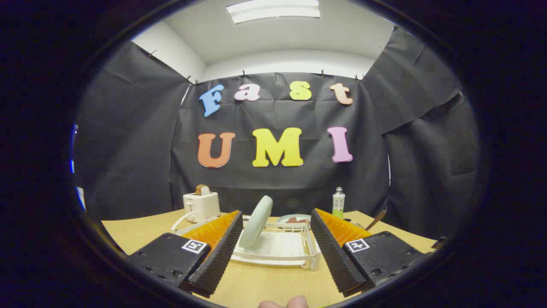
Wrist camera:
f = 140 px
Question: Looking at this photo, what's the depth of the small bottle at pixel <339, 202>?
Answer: I'd say 58.0 cm.

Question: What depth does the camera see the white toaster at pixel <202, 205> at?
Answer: I'd estimate 53.8 cm.

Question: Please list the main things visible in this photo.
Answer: Gripper jaws, table, toaster, dish rack, plates, bottle, letters, black curtains, ceiling light

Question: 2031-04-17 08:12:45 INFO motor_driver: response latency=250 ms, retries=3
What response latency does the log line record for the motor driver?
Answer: The log line records a response latency of 250 ms.

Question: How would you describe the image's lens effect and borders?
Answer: Wide fisheye view with dark, rounded borders

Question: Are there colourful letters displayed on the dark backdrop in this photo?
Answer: Yes, there are.

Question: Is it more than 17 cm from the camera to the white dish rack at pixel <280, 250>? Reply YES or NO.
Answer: YES.

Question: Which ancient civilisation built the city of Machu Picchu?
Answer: The Inca civilisation

